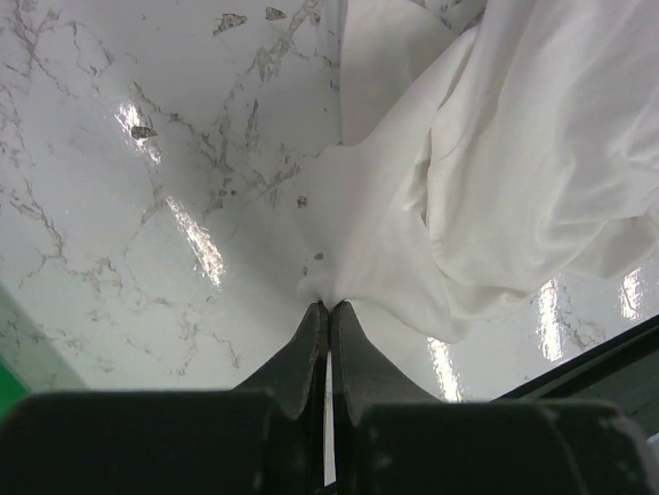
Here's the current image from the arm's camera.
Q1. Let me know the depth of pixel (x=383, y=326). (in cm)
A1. 28.3 centimetres

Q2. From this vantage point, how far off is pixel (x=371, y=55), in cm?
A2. 21.8 centimetres

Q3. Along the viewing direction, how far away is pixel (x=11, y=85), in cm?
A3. 18.4 centimetres

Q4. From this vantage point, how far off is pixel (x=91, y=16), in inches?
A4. 7.2 inches

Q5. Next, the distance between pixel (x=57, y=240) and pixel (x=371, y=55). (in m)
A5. 0.175 metres

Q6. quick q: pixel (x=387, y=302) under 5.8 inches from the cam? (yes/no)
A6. no

